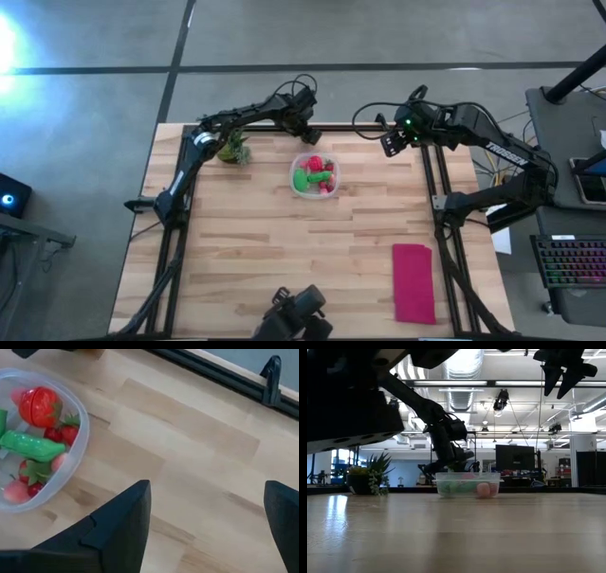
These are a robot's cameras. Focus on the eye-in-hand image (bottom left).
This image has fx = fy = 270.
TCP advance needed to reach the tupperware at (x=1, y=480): 22.6cm.
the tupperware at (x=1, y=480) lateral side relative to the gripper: Left.
